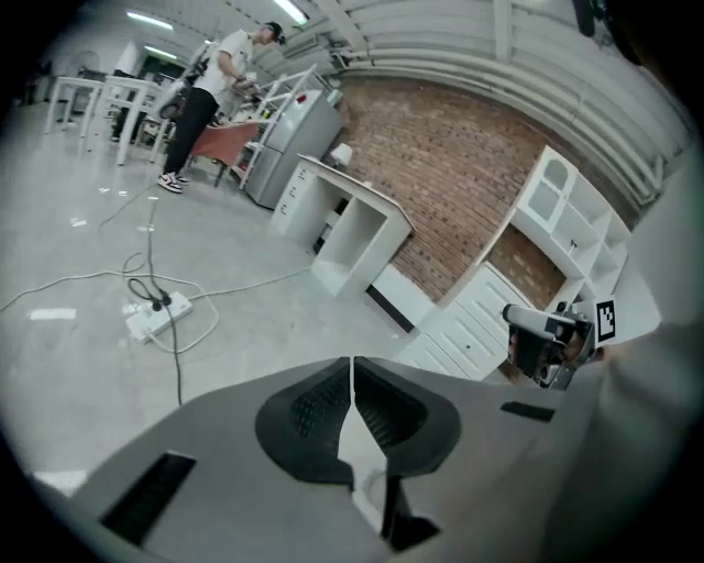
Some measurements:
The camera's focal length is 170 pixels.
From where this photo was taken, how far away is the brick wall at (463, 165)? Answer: Approx. 1.14 metres.
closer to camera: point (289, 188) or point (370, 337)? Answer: Point (370, 337).
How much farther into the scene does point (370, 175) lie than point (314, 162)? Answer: Approx. 0.41 metres.
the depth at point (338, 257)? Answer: Approx. 1.37 metres.
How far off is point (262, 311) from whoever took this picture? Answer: Approx. 0.68 metres.
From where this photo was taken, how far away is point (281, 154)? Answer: Approx. 1.48 metres.
